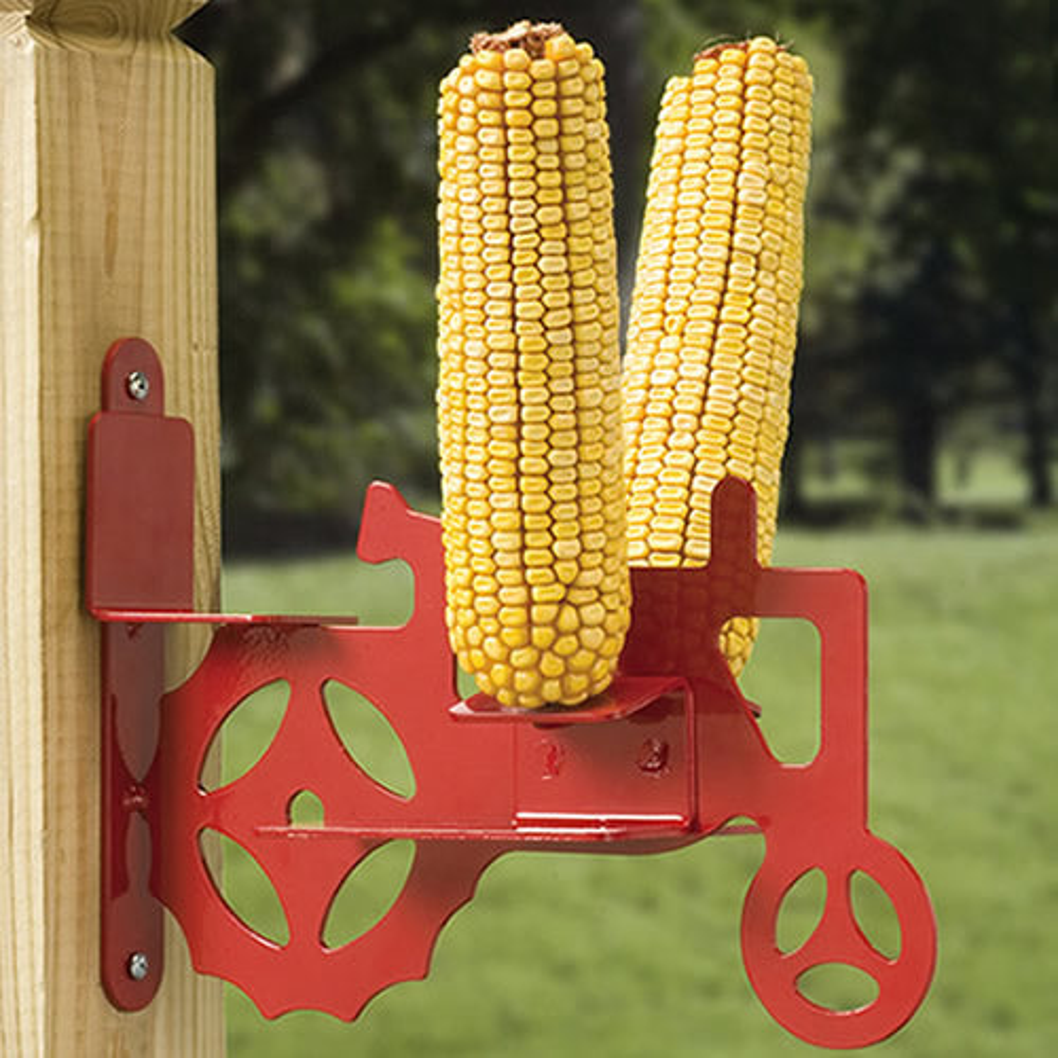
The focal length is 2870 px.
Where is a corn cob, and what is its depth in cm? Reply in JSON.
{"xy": [527, 373], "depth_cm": 76.1}
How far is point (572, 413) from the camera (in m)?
0.760
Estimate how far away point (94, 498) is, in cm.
85.9
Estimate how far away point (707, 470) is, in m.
0.811
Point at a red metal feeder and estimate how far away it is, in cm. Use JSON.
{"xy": [455, 752], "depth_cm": 84.6}
